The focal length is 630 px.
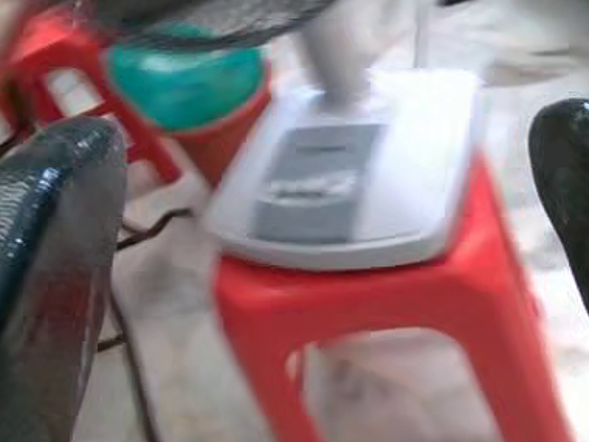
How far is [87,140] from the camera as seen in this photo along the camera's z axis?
83 mm

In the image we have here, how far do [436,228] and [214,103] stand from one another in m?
0.487

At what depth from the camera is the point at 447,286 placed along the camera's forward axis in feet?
1.785

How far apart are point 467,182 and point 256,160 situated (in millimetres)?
224

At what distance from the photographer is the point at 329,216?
58.7 cm

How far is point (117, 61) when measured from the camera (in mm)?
919

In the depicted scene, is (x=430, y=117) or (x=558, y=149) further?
(x=430, y=117)

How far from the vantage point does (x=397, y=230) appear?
0.554m

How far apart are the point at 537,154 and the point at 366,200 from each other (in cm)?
48.5

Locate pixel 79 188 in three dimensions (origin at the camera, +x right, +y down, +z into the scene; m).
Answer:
(-0.026, -0.004, 0.075)

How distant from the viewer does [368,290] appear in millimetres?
567

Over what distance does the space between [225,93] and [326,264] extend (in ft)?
1.434

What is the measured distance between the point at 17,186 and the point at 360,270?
51.5cm

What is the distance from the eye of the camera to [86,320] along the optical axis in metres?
0.078

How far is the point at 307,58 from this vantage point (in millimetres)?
622

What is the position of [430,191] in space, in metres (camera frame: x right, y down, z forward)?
(0.122, -0.027, 0.577)

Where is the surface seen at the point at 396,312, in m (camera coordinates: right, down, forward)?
(0.090, 0.081, 0.575)

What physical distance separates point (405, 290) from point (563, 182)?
474 millimetres

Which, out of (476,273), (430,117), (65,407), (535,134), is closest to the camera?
(65,407)

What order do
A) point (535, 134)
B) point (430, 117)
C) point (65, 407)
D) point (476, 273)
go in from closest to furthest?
point (65, 407)
point (535, 134)
point (476, 273)
point (430, 117)

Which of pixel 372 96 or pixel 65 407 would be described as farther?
pixel 372 96

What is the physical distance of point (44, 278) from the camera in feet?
0.212
